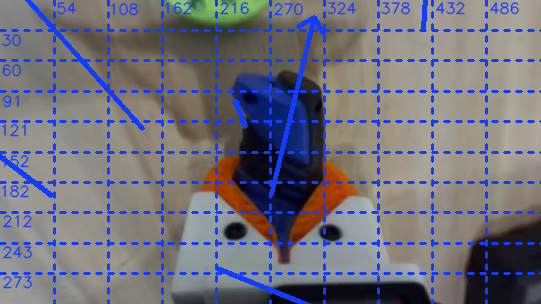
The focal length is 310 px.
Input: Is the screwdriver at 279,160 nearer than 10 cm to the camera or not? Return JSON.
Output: {"result": false}
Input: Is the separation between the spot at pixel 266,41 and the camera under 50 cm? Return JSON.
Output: {"result": true}
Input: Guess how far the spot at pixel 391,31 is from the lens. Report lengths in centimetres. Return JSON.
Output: {"result_cm": 24.3}
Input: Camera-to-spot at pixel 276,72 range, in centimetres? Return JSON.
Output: {"result_cm": 23.4}
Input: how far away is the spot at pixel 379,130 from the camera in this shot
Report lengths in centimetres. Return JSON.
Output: {"result_cm": 27.1}
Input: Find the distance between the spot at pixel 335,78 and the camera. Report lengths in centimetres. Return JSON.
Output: {"result_cm": 24.6}
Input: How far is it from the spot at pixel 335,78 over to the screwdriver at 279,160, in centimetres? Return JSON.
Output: {"result_cm": 11.0}
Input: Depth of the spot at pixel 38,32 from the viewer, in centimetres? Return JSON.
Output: {"result_cm": 19.2}
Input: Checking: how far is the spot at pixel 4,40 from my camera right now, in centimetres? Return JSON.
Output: {"result_cm": 19.0}
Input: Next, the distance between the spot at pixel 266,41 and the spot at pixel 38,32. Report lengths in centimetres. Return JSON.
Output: {"result_cm": 14.5}
